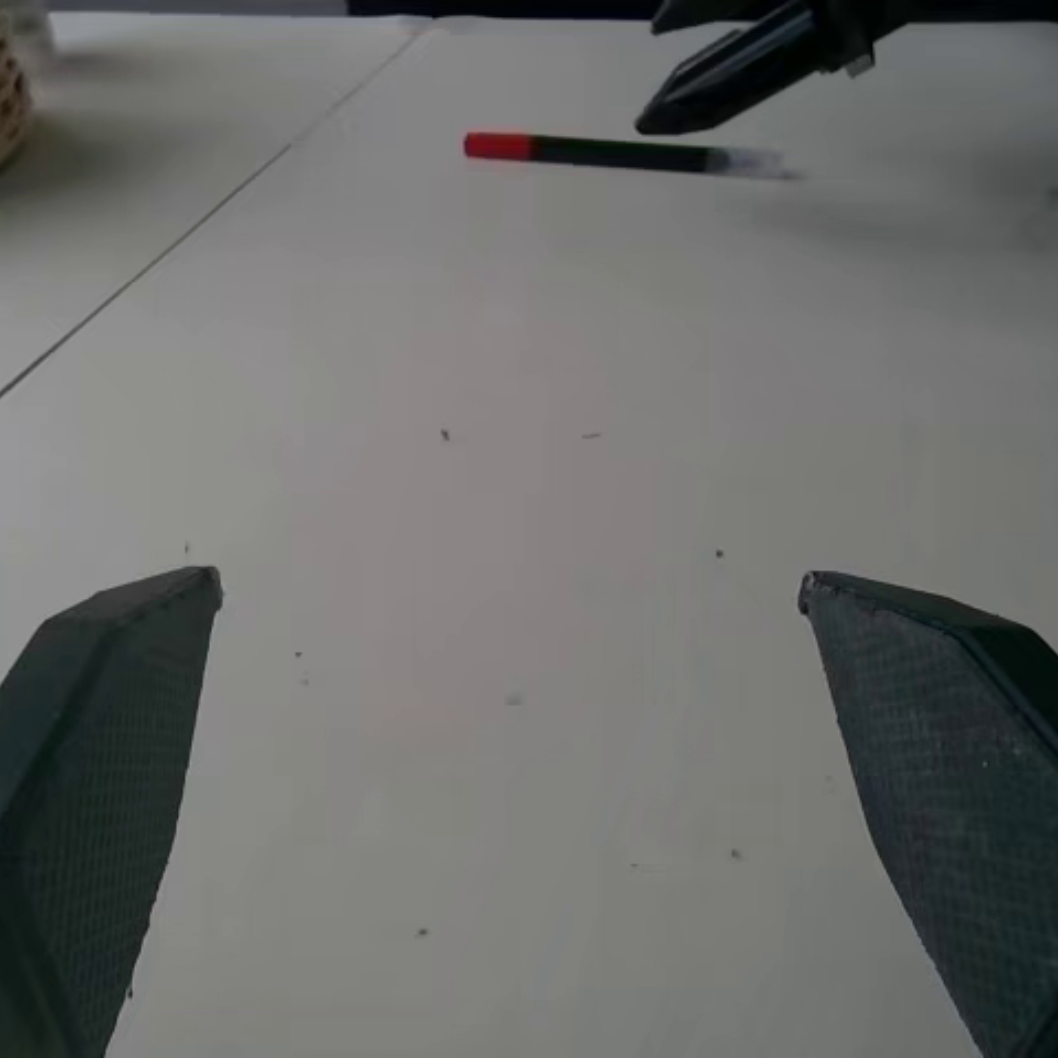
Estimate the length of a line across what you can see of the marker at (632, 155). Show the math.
True span ~ 14.2 cm
Opposite edges: (463, 144), (782, 166)
Apparent span = sqrt((782 - 463)**2 + (166 - 144)**2) = 320 px
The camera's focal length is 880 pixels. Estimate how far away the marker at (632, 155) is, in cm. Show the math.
Depth = focal length * true span / apparent span = 880 * 14.2 / 320 = 39.0 cm
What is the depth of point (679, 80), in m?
0.320
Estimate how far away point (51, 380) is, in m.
0.299
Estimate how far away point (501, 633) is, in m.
0.204
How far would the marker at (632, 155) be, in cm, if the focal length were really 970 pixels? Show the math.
Depth = focal length * true span / apparent span = 970 * 14.2 / 320 = 43.0 cm
